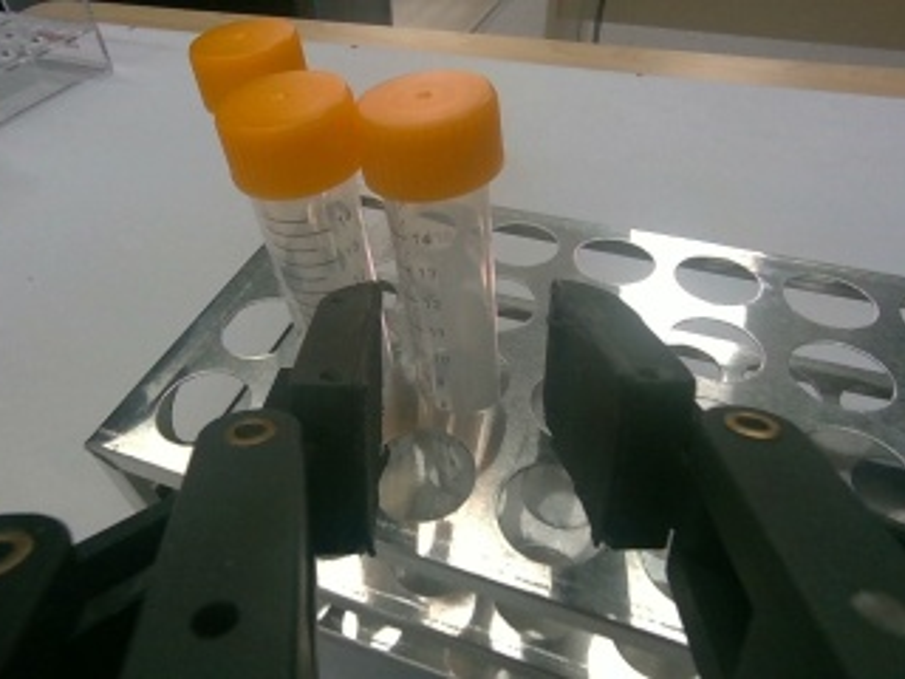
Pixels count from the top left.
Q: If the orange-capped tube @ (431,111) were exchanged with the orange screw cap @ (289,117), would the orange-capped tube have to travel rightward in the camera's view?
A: No.
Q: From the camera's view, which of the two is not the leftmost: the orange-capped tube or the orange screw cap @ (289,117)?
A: The orange-capped tube.
